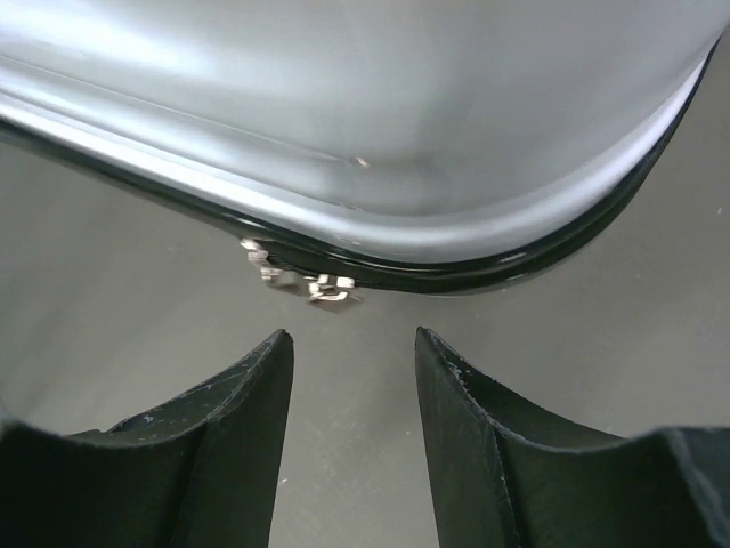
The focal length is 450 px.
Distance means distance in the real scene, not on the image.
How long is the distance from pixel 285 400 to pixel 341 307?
4.57 inches

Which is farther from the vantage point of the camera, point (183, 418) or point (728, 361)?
point (728, 361)

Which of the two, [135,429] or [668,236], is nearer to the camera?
[135,429]

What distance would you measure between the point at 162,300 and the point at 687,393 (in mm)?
284

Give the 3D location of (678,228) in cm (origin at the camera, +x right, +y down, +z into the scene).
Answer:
(15.3, -2.4, 21.6)

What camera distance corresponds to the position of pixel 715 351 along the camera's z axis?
0.672ft

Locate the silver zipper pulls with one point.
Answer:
[308, 282]

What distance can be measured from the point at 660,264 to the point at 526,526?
0.664ft

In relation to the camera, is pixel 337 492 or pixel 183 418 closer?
pixel 183 418

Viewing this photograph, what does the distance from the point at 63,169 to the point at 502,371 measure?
0.31 meters

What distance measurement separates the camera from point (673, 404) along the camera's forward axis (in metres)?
0.20

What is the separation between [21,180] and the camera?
0.31 metres

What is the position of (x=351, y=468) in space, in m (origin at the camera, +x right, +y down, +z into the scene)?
(-0.007, 0.100, 0.233)

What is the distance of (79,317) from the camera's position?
0.28 metres

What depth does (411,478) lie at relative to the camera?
226 mm

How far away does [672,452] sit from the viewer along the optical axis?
0.03m

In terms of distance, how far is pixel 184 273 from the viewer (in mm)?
271

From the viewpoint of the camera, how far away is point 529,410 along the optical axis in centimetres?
8.4
